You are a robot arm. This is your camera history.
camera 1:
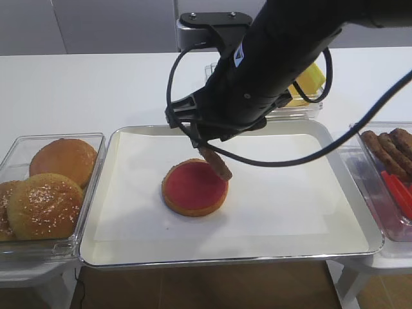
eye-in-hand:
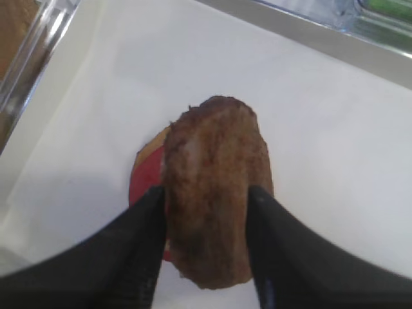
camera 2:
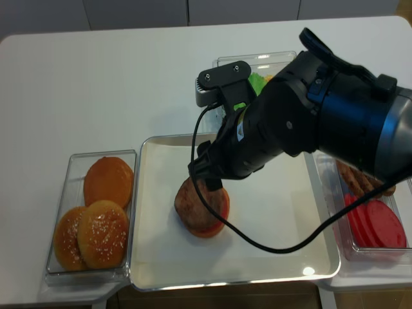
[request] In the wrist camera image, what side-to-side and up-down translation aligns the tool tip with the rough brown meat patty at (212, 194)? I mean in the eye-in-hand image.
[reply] Right 2 millimetres, up 7 millimetres
